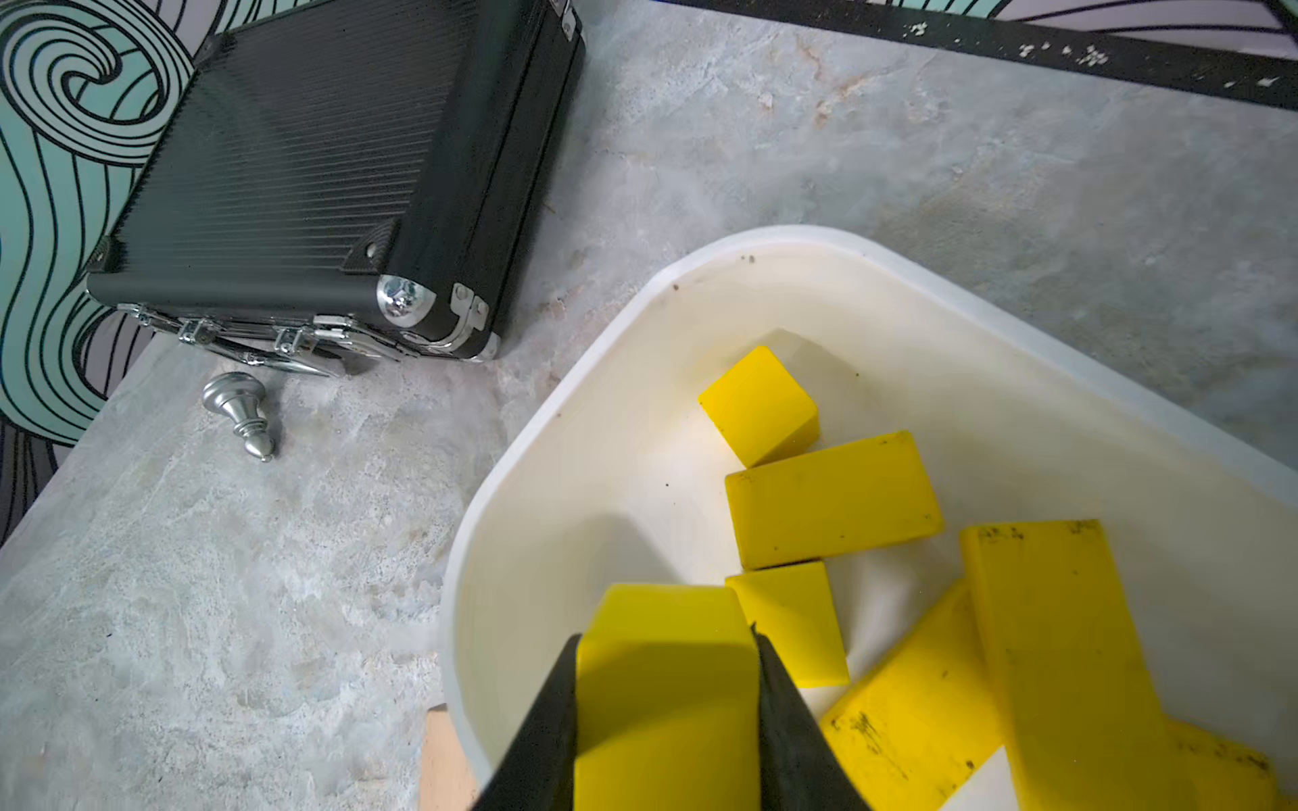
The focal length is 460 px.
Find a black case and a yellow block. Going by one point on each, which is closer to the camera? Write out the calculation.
Black case: pixel (322, 224), depth ≈ 21.6 cm
Yellow block: pixel (669, 671), depth ≈ 7.4 cm
Compare the depths: 7.4 < 21.6
Closer to the camera: yellow block
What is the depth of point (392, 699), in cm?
20.5
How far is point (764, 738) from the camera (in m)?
0.072
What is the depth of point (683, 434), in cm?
18.6
